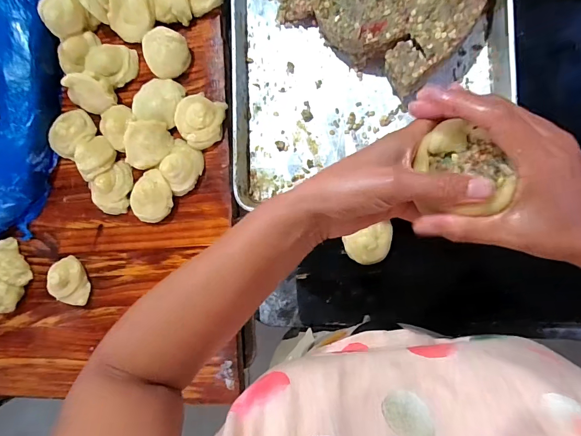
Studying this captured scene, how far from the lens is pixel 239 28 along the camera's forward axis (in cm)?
58.3

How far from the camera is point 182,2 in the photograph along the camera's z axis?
1.911ft

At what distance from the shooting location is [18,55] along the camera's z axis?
1.963 ft

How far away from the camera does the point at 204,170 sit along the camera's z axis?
597 millimetres

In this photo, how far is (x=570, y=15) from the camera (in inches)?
22.37

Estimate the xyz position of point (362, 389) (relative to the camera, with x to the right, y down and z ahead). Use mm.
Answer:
(47, 115, 246)

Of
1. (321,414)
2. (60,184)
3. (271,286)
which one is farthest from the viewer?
(60,184)

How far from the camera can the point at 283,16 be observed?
23.42 inches

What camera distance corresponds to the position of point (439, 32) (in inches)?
20.25

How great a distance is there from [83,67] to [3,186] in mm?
244

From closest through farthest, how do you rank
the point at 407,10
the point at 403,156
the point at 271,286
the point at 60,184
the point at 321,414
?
1. the point at 321,414
2. the point at 403,156
3. the point at 271,286
4. the point at 407,10
5. the point at 60,184

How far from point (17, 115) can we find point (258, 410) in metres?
0.64

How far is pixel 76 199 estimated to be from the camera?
633mm

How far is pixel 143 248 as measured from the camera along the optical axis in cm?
60.8

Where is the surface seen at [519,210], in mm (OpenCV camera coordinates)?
(147, -5, 240)

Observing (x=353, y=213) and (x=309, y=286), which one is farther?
(x=309, y=286)

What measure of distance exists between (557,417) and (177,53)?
61.9 centimetres

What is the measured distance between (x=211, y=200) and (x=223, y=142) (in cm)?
9.6

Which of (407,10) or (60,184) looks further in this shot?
(60,184)

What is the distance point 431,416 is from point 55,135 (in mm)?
686

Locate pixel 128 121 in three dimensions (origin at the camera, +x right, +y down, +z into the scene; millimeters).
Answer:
(-264, -158, 586)

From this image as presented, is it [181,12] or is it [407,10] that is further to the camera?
[181,12]

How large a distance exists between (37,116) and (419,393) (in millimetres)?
706
